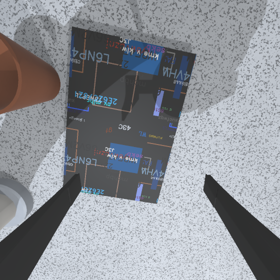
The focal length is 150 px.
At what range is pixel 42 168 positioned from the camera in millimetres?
254

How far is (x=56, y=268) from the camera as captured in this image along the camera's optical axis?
31.9 centimetres

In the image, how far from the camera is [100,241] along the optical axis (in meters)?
0.30

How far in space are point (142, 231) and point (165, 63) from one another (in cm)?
30.5

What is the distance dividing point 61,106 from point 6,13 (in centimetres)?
13.1

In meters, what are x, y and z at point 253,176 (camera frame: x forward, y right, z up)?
(0.262, 0.204, -0.065)

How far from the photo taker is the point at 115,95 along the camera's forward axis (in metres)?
0.21

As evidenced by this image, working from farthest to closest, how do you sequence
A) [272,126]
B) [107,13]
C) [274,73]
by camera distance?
[272,126] > [274,73] > [107,13]

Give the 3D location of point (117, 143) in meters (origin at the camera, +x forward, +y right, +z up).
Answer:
(0.227, -0.035, -0.005)

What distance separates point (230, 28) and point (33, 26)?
0.27 m

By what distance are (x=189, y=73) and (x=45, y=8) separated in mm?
208

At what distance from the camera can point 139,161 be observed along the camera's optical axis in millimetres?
236

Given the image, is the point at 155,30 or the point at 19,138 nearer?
the point at 155,30

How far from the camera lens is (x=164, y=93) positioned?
0.21m

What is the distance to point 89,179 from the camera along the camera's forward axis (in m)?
0.24

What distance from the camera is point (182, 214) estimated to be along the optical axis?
0.930 ft

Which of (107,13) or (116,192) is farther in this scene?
(116,192)
